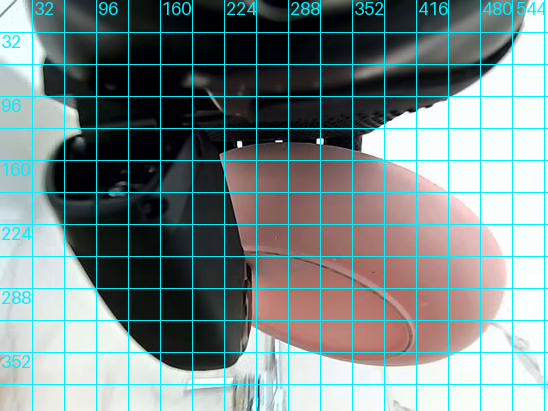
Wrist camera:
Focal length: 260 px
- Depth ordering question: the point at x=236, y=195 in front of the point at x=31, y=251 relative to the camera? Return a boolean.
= true
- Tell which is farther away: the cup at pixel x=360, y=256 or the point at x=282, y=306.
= point at x=282, y=306
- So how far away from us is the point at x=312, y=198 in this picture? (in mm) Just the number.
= 89
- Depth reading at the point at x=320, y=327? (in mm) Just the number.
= 152
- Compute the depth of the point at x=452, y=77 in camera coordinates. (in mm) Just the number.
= 51
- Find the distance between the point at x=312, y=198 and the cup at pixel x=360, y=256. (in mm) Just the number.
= 25
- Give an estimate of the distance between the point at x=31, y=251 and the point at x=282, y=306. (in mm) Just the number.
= 972
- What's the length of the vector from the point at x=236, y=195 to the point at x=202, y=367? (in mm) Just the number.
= 54
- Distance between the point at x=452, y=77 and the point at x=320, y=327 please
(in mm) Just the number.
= 139
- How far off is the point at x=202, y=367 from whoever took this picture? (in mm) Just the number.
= 71
